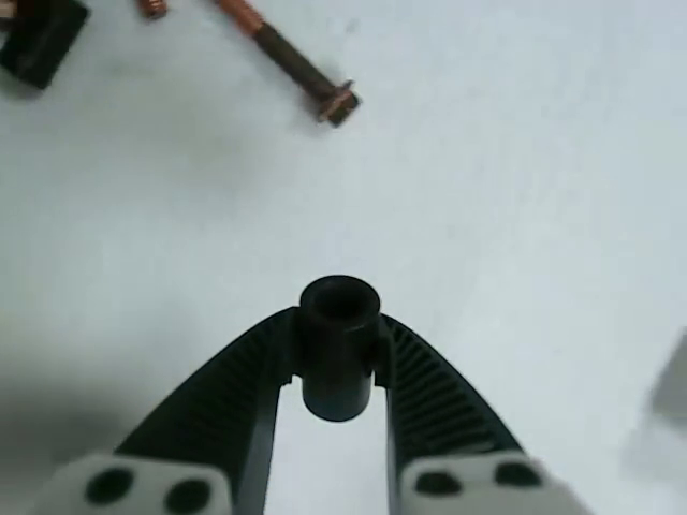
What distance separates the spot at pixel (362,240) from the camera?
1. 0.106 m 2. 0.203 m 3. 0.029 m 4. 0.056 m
2.
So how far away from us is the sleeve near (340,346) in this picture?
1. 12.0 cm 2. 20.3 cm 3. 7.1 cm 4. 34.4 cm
1.
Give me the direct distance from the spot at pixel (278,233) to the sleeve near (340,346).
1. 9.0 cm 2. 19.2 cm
1.
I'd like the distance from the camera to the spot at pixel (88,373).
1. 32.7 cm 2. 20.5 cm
2.
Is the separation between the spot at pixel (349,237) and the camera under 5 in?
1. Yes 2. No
2.
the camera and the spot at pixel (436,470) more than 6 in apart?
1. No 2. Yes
1.
